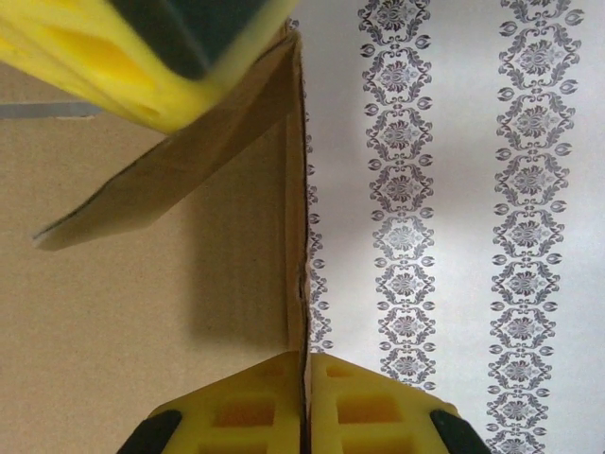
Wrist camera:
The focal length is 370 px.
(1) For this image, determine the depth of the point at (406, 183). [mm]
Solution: I'd estimate 420 millimetres.
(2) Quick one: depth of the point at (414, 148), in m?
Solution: That's 0.407 metres.
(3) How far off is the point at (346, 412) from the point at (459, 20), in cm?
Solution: Looks like 40.3 centimetres.
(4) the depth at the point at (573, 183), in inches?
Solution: Estimated at 15.0 inches.
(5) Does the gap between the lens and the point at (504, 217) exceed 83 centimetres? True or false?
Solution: False.
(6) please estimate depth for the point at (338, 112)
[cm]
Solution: 41.2 centimetres or so.
